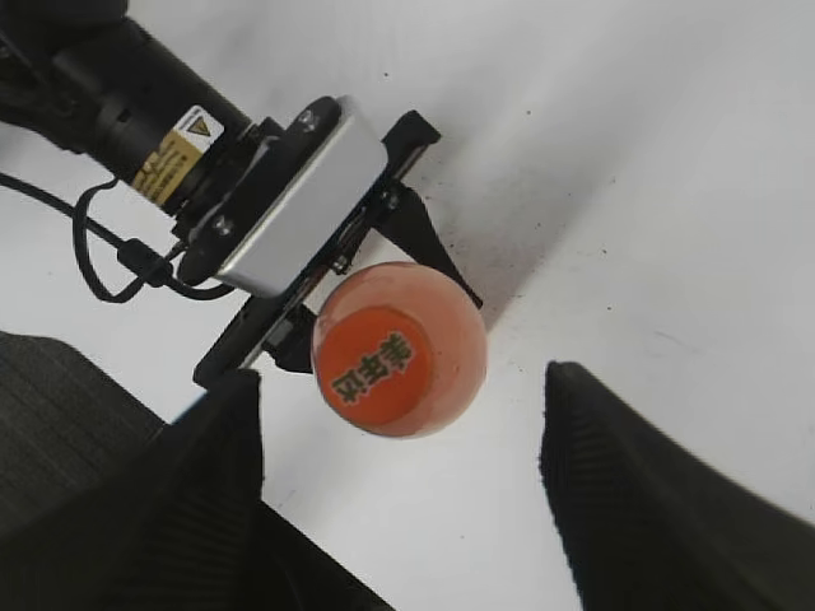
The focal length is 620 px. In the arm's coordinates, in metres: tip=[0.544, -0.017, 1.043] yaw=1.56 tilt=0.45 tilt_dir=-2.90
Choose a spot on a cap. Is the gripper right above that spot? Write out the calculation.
Cap: at (378, 360)
Going straight down, the gripper lands at: (417, 388)
Gap right in the image ~ -0.009 m
Gap up in the image ~ 0.007 m
Image right, in the arm's axes = (cos(yaw), sin(yaw)) = (cos(1.56), sin(1.56)) = (0.011, 1.000)
Image up, in the arm's axes = (-sin(yaw), cos(yaw)) = (-1.000, 0.011)
Move = gap right * image right + gap up * image up = -0.009 * (0.011, 1.000) + 0.007 * (-1.000, 0.011) = (-0.007, -0.009) m
Goal = tip + move = (0.544, -0.017) + (-0.007, -0.009) = (0.537, -0.026) m
Length of the move = sqrt((-0.007)**2 + (-0.009)**2) = 0.011 m
Lined up (within 0.02 m)? 0.011 < 0.02, so yes
